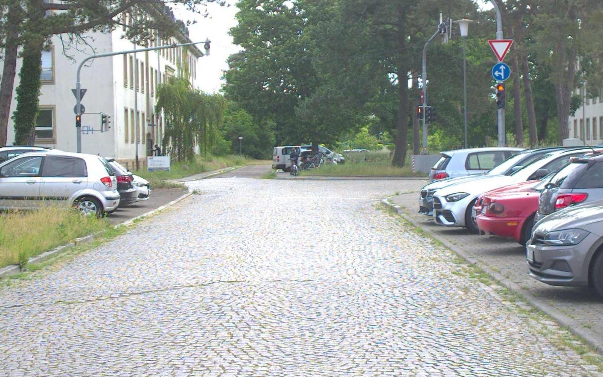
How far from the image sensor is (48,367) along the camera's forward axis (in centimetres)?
915

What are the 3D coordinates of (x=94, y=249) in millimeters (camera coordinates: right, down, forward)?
(-3303, 960, 20745)

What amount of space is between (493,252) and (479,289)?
16.8 ft

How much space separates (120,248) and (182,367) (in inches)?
455

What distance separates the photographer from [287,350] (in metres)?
9.72

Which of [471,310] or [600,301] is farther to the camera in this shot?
[600,301]

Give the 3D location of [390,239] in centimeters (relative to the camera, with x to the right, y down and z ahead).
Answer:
(145, 84, 2141)

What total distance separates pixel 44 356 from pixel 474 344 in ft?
10.8

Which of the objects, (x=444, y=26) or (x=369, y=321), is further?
(x=444, y=26)

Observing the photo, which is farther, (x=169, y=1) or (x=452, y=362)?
(x=169, y=1)

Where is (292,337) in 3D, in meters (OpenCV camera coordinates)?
(-0.07, 1.17, 10.28)

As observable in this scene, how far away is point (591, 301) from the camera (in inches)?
525

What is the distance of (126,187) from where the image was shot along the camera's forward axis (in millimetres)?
28074

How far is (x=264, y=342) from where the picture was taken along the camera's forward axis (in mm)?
10048

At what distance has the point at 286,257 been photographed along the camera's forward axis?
1787 centimetres

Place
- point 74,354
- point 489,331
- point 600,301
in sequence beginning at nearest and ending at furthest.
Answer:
point 74,354, point 489,331, point 600,301

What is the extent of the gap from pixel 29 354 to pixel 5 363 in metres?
0.43

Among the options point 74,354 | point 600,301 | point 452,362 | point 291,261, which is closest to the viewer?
point 452,362

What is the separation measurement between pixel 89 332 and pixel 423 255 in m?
8.50

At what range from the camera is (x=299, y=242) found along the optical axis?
20.8 metres

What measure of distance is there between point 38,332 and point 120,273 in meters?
5.29

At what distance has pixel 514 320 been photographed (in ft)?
39.1

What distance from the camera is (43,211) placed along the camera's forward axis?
25788mm
